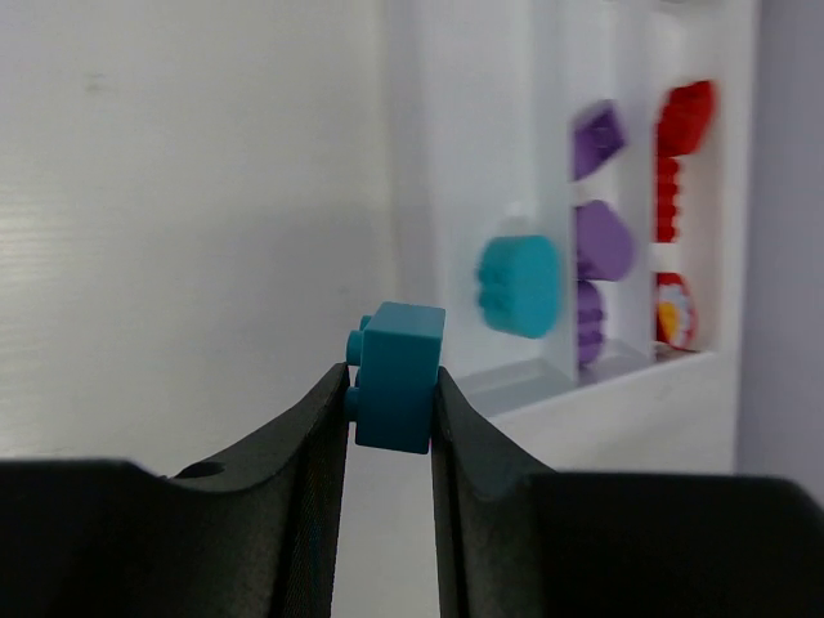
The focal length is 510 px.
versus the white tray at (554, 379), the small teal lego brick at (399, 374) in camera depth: closer
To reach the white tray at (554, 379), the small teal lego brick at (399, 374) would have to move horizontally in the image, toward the right.
